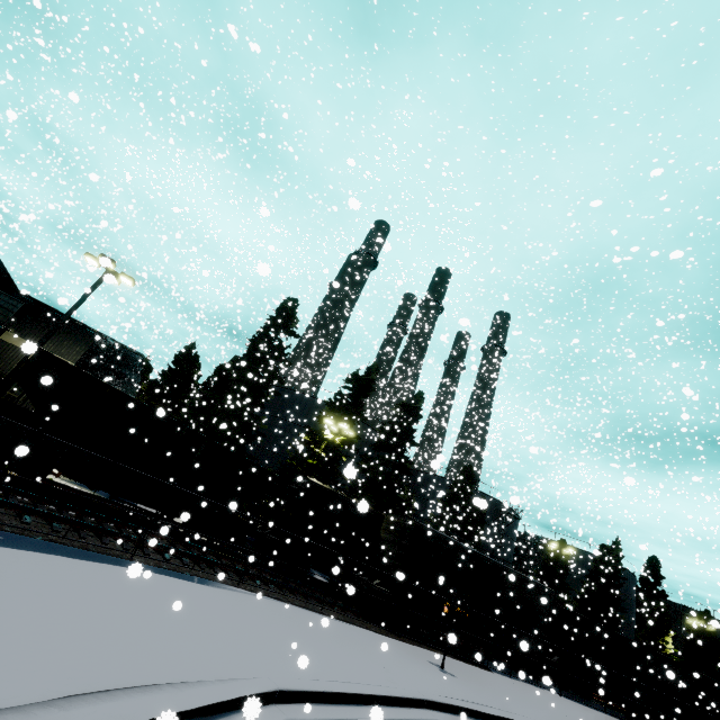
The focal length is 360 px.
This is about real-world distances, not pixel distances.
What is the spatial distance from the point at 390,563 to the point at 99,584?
14.6m

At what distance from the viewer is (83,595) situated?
646cm

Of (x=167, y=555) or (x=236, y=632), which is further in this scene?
(x=167, y=555)

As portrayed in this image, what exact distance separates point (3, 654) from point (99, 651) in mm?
1200

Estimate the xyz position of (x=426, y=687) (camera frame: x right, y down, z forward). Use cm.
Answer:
(191, 936, 1027)

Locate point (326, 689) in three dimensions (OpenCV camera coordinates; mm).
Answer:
(-649, 6434, 7039)

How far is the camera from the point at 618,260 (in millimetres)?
6551

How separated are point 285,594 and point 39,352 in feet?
42.0

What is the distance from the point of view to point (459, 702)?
397 inches

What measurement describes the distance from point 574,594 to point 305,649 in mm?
51715

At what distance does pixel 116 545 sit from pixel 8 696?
28.1 ft

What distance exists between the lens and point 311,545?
19906 mm

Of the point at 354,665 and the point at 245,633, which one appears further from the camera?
the point at 354,665

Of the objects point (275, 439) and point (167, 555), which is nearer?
point (167, 555)

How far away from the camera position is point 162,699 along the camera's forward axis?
4.46 metres

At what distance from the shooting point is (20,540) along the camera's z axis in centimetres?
923

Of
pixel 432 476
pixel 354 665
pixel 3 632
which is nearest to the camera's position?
pixel 3 632

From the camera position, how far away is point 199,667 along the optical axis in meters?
5.75

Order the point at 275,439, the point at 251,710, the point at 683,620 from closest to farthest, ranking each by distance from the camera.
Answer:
1. the point at 251,710
2. the point at 275,439
3. the point at 683,620

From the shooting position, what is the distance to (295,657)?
8070 mm

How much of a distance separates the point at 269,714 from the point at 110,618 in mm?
3069

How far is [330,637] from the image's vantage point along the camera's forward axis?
36.4 feet

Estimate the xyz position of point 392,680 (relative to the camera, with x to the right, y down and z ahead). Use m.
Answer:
(0.85, 8.52, 9.58)
